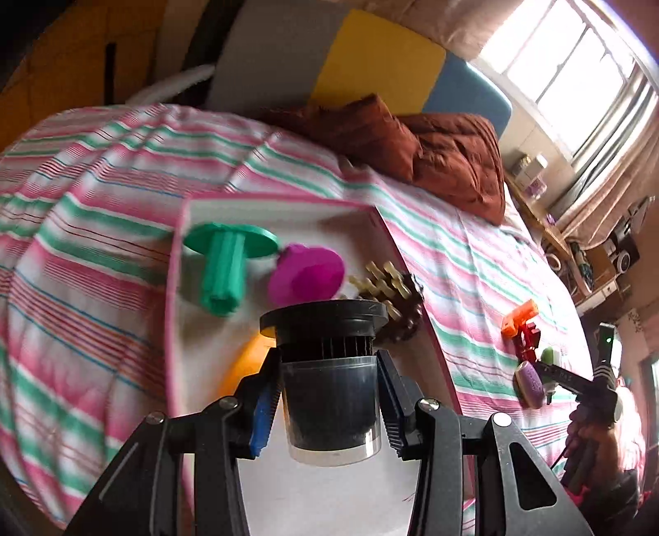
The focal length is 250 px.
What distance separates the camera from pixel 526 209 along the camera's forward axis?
76.9cm

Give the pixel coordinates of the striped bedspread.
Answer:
(83,230)

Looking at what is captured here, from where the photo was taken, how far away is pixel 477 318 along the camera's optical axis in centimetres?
27.8

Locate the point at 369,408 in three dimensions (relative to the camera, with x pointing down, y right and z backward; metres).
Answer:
(0.046, 0.016, -0.090)

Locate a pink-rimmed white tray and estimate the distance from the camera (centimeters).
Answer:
(206, 343), 15.5 centimeters

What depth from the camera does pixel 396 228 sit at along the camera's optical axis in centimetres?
29.0

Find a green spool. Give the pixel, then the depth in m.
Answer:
[226, 264], 0.154 m

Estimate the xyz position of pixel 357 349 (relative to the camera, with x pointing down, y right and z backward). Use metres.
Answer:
(0.024, 0.012, -0.096)

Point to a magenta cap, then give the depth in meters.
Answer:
[307, 275], 0.171 meters

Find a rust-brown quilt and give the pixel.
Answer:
(416, 144)

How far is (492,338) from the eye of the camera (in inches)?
10.77

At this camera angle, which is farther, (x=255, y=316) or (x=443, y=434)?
(x=255, y=316)

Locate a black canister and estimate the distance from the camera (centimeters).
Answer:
(330, 372), 8.7 centimeters

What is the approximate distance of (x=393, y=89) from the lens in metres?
0.643

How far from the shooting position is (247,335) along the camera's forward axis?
169mm

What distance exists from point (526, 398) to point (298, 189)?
1.295ft

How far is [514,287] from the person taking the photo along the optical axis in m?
0.376

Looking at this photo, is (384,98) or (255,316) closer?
(255,316)

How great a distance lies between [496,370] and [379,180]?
30.1cm

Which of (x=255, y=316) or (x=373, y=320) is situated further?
(x=255, y=316)

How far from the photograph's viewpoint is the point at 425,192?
39.7 cm

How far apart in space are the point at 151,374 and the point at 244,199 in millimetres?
159

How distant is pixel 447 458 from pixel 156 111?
527mm
